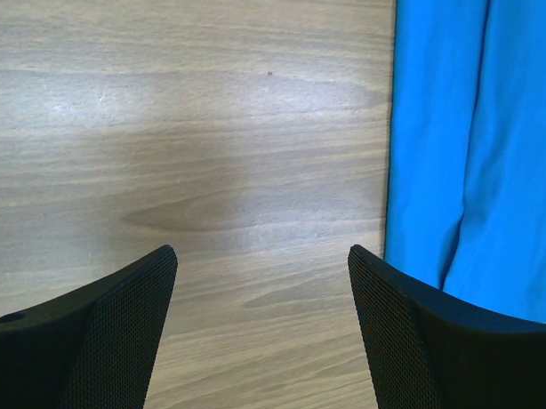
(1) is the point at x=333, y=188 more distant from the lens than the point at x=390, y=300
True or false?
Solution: True.
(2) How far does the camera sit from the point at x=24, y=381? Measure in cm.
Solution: 6.0 centimeters.
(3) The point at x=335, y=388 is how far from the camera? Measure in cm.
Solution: 27.4 centimeters.
